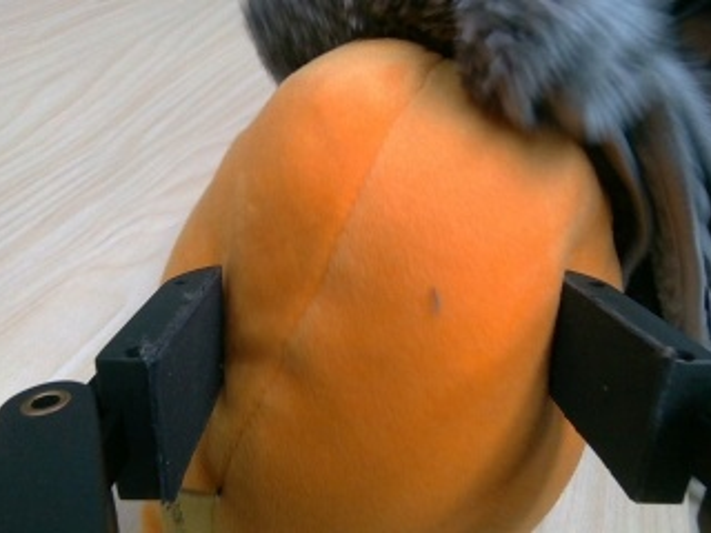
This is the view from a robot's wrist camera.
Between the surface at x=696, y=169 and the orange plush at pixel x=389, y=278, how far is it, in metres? Approximately 0.081 metres.
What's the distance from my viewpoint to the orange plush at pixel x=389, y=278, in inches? Approximately 3.0 inches.
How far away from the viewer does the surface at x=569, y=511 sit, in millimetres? Approximately 173 millimetres.
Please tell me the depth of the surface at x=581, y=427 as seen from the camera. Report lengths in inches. Approximately 3.3 inches.
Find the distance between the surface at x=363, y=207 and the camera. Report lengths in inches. Approximately 3.1 inches.
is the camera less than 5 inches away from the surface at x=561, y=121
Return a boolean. True
